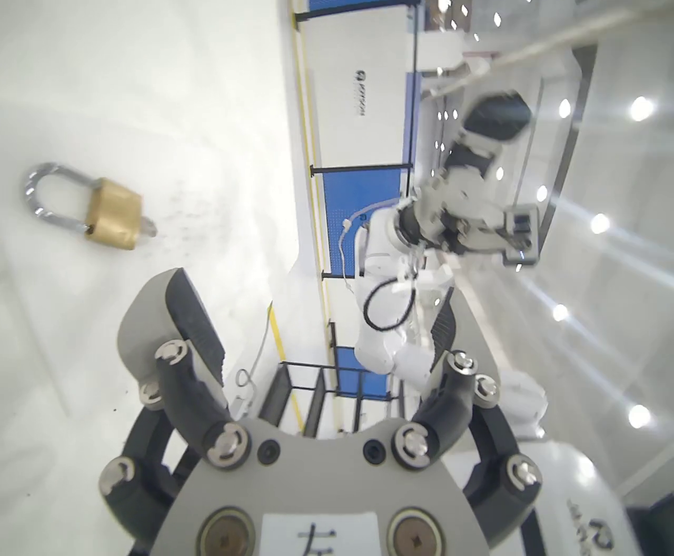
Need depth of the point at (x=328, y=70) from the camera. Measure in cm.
Maybe 256.4 cm.
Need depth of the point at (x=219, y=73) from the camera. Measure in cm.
Maybe 30.0 cm.
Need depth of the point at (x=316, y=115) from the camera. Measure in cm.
Maybe 284.3 cm.
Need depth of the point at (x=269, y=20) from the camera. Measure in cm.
Maybe 41.2 cm.
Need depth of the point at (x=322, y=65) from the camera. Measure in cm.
Maybe 255.2 cm.
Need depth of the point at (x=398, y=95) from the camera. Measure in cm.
Maybe 256.5 cm.
